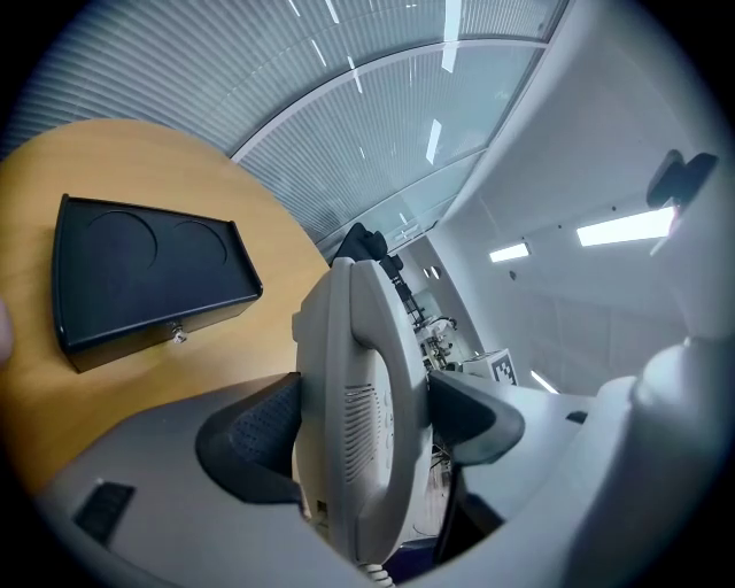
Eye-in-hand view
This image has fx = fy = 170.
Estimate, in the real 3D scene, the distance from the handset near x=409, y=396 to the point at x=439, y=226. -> Approx. 4.95 m
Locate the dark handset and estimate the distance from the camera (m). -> Dark handset not found
